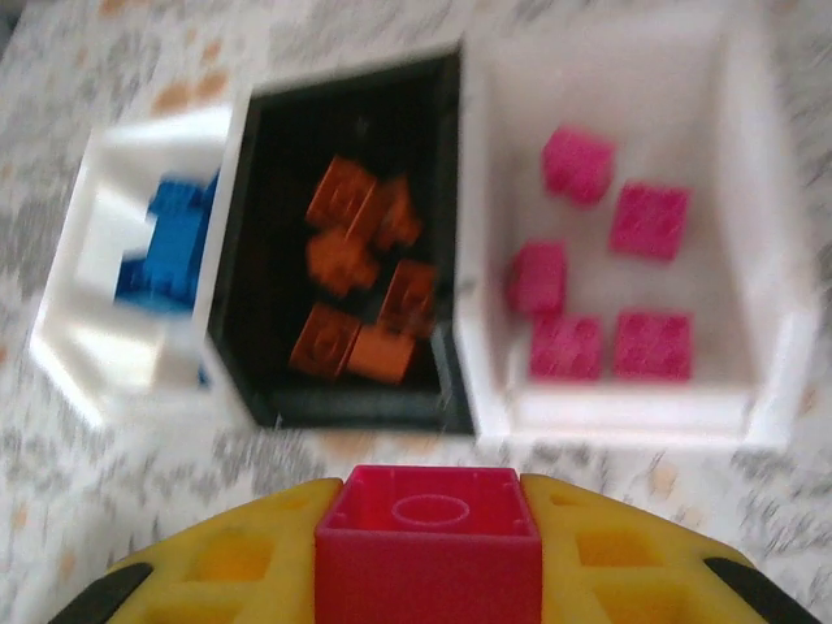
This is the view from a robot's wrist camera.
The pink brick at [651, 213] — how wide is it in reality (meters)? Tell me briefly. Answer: 0.031 m
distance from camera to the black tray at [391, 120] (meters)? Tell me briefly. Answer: Maybe 0.276 m.
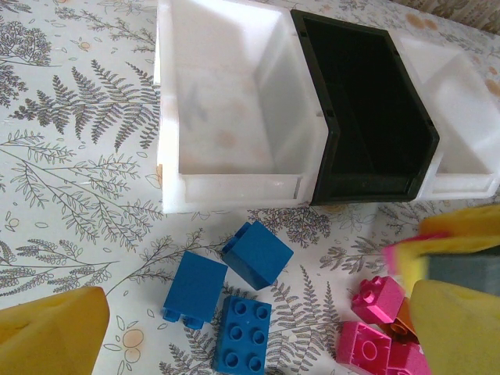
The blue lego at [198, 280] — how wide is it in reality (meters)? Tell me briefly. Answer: 0.031 m
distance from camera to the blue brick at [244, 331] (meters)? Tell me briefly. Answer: Maybe 0.206 m.
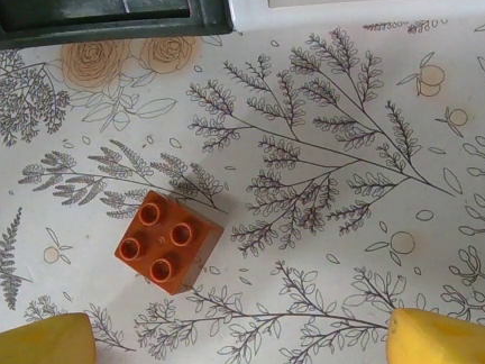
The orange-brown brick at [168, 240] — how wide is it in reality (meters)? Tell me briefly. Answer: 0.034 m
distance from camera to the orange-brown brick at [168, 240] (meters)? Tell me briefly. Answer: Maybe 0.176 m.
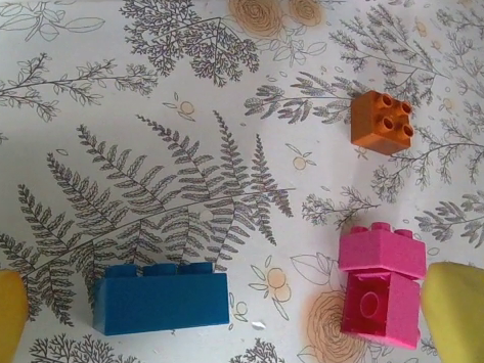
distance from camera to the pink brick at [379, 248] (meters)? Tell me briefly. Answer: Maybe 0.198 m.
